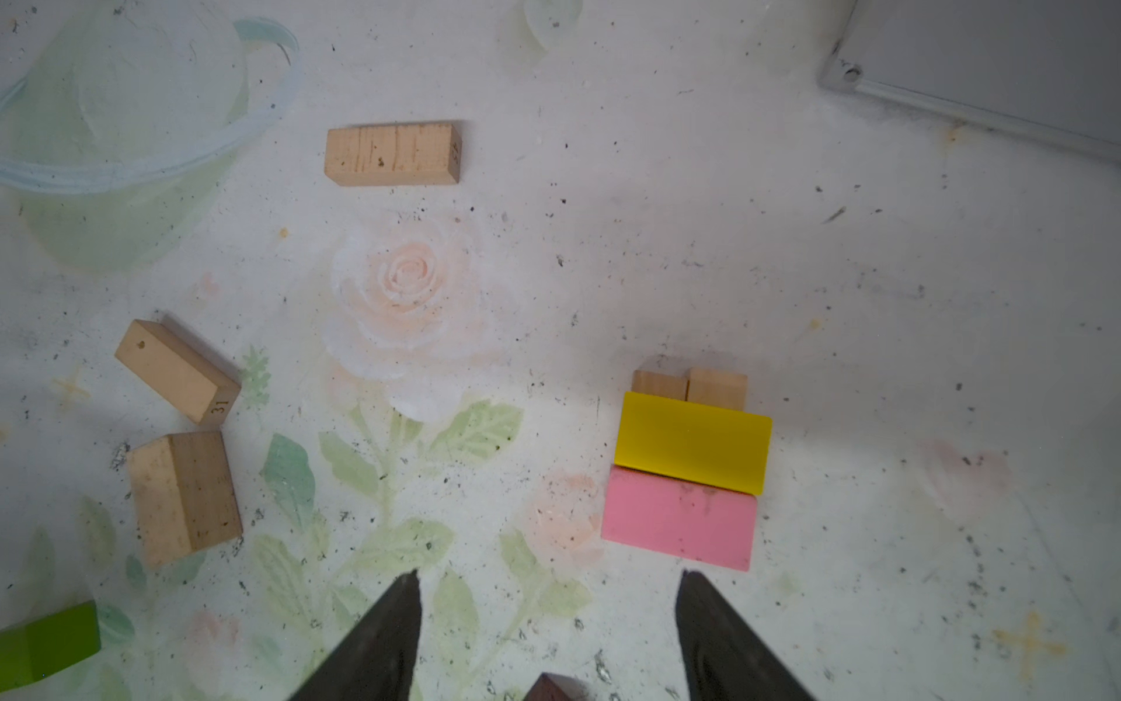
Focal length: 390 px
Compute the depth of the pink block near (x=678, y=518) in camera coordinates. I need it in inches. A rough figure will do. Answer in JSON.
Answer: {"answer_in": 6}
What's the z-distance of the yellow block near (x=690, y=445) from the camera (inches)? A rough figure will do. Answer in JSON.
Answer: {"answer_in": 6}
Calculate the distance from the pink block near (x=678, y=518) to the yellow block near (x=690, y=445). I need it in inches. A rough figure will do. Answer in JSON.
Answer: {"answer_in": 1}
